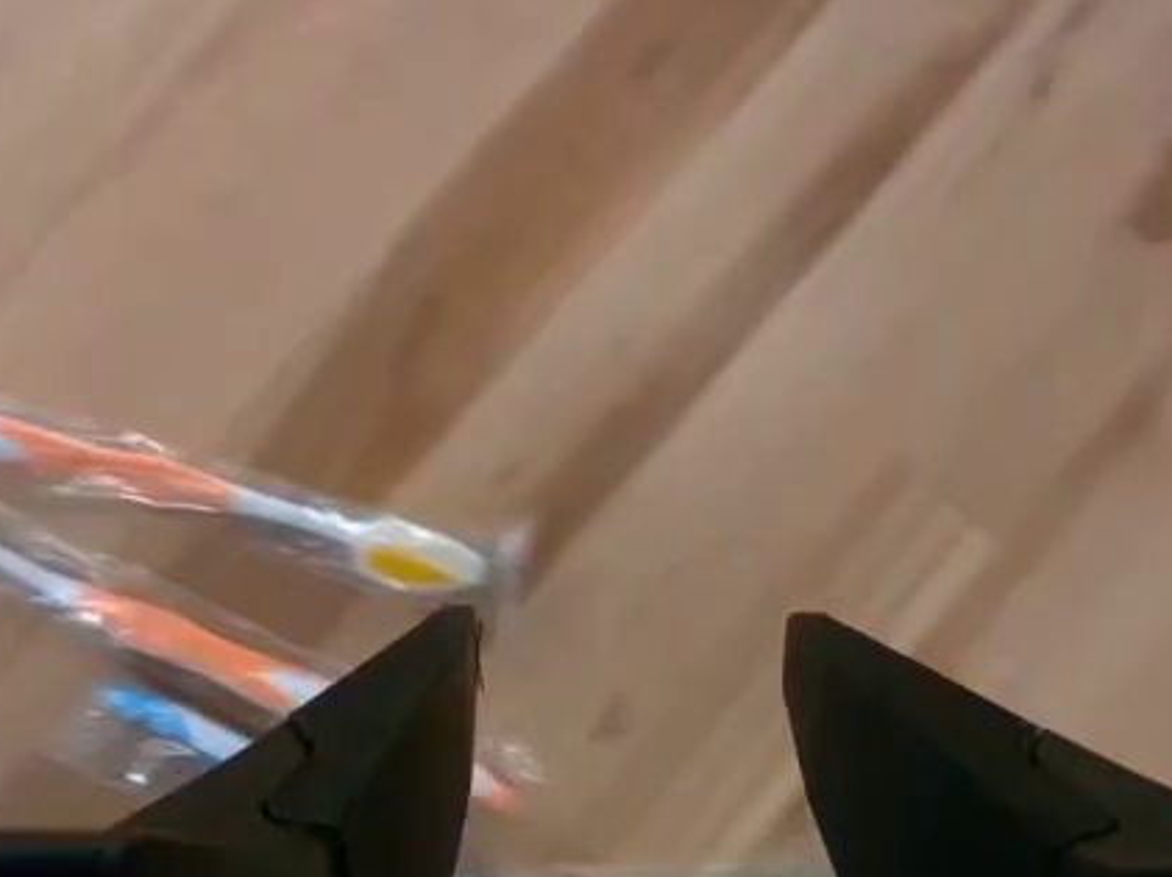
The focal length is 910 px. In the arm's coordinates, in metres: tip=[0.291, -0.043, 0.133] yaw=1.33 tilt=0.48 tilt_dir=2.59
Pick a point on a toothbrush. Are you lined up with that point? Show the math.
Toothbrush: at (405, 555)
Where the gripper would land: (507, 629)
Error right in the image ~ -0.026 m
Error up in the image ~ 0.019 m
Image right, in the arm's axes = (cos(yaw), sin(yaw)) = (cos(1.33), sin(1.33)) = (0.238, 0.971)
Image up, in the arm's axes = (-sin(yaw), cos(yaw)) = (-0.971, 0.238)
Move = error right * image right + error up * image up = -0.026 * (0.238, 0.971) + 0.019 * (-0.971, 0.238) = (-0.025, -0.021) m
New position = tip + move = (0.291, -0.043) + (-0.025, -0.021) = (0.266, -0.064) m
Distance to move = sqrt((-0.025)**2 + (-0.021)**2) = 0.033 m
Lined up (within 0.02 m)? 0.033 >= 0.02, so no
